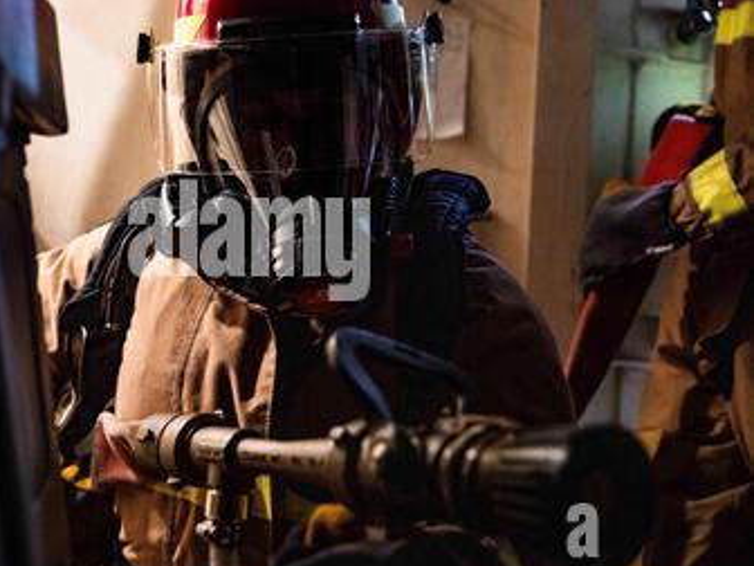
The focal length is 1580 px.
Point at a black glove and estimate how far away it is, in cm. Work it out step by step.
Pixel: (629, 232)
Endpoints: (580, 272), (674, 187)
Apparent size = sqrt((674 - 580)**2 + (272 - 187)**2) = 127 px
Physical size ~ 14.0 cm
Depth = focal length * physical size / apparent size = 1580 * 14.0 / 127 = 174.2 cm
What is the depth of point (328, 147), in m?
1.332
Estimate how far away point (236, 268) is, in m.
1.326
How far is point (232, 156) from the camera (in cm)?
136.9
